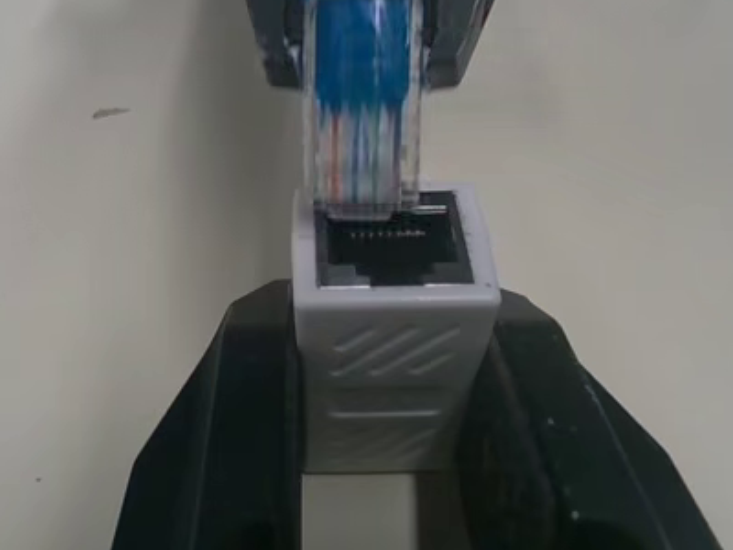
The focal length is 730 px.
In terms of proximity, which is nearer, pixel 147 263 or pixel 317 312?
pixel 317 312

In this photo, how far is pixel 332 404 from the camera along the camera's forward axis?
8.1 centimetres

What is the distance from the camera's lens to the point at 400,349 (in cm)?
7.4

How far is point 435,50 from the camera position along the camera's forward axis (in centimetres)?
6.9

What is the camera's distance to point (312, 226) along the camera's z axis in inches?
2.94

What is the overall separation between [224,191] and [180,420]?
6.5cm

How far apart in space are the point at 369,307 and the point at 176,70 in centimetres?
9.7

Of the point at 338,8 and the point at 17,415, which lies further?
the point at 17,415

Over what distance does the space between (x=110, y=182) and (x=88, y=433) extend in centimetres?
4.8

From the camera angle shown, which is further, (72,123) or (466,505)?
(72,123)

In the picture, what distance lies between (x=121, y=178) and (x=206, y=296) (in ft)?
0.103

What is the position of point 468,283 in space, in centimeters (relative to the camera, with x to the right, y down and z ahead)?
(1.0, 0.1, 7.2)

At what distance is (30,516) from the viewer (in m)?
0.091

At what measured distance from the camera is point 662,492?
0.210ft

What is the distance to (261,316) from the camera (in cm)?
7.9

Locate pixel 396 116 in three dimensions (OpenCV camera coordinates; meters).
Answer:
(0.003, -0.015, 0.069)

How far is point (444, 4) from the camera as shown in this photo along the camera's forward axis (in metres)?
0.067

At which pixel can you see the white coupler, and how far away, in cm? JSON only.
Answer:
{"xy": [393, 323], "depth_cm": 7.1}
